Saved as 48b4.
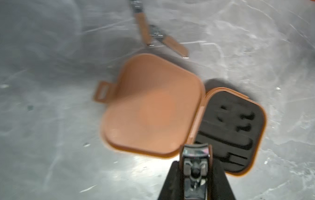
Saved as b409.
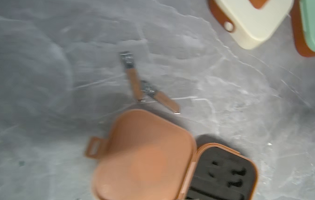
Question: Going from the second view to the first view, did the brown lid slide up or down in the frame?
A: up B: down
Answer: A: up

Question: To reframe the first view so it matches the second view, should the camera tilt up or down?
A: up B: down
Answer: A: up

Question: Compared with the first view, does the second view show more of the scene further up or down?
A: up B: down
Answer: A: up

